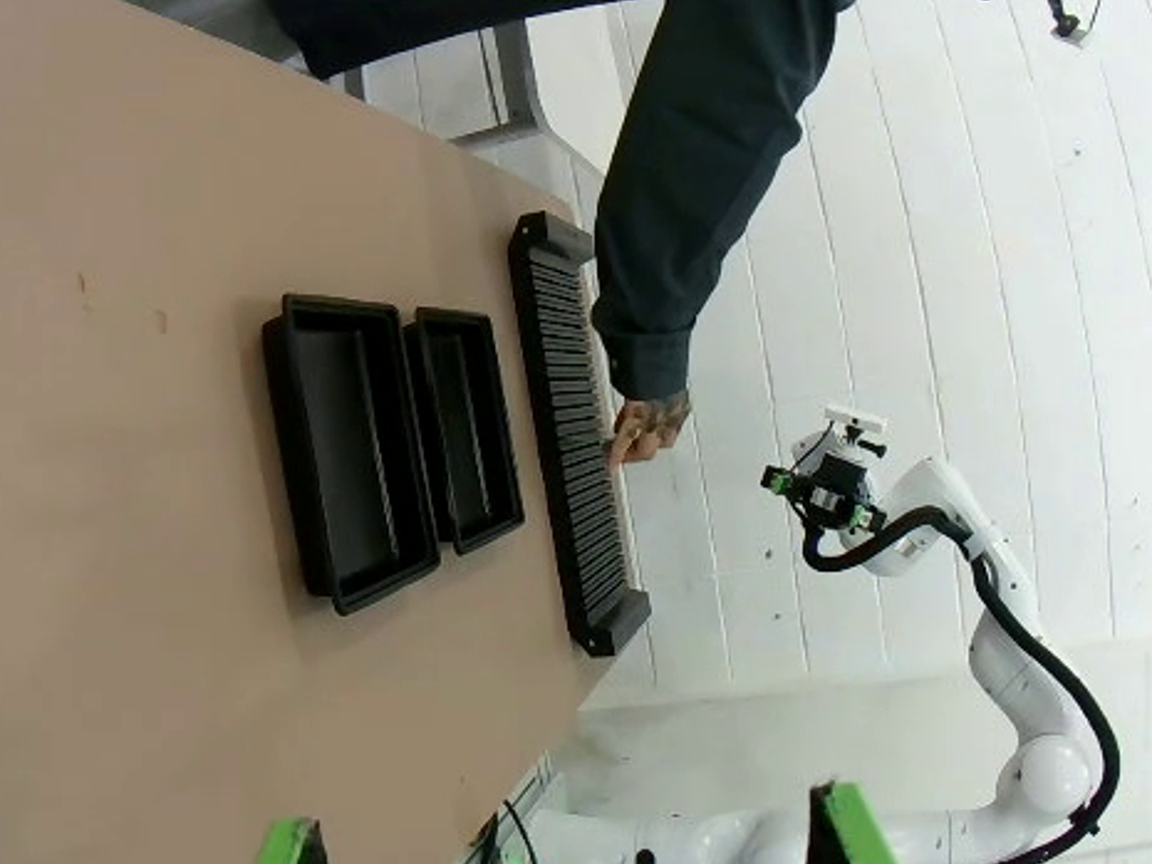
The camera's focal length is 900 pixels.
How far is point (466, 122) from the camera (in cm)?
216.2
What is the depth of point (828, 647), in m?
2.106
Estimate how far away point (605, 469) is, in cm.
107.8
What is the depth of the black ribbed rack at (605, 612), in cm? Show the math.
True size ≈ 47.7 cm
Edges: (544, 214), (613, 655)
Apparent size = √((613 - 544)² + (655 - 214)²) = 446 px
Distance from the camera = focal length × true size / apparent size = 900 × 47.7 / 446 = 96.3 cm
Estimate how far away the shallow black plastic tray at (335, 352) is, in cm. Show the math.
True size ≈ 19.2 cm
Edges: (324, 297), (375, 599)
Apparent size = √((375 - 324)² + (599 - 297)²) = 306 px
Distance from the camera = focal length × true size / apparent size = 900 × 19.2 / 306 = 56.5 cm
